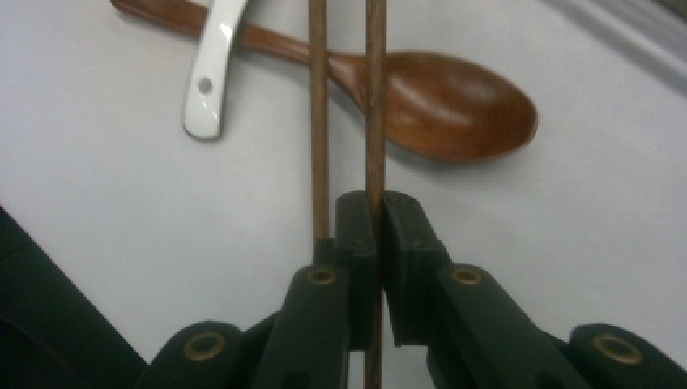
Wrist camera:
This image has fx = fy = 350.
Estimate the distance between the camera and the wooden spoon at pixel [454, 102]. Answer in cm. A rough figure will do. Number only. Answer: 12
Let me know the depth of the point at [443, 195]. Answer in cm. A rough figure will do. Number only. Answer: 14
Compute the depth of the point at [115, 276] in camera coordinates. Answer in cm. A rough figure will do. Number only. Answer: 14
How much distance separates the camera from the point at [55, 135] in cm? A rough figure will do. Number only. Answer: 15
